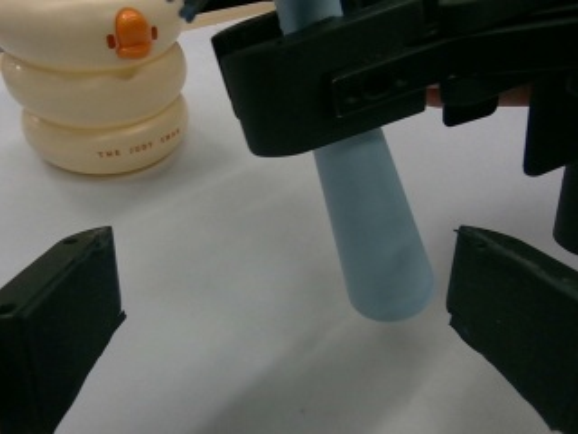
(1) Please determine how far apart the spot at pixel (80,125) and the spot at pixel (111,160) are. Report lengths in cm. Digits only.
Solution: 2.5
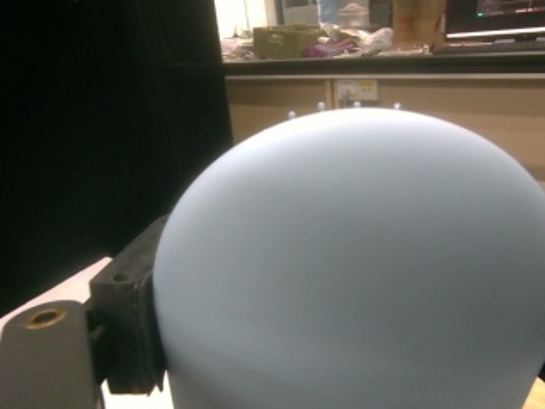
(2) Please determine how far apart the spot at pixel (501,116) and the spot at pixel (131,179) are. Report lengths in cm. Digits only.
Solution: 129.5
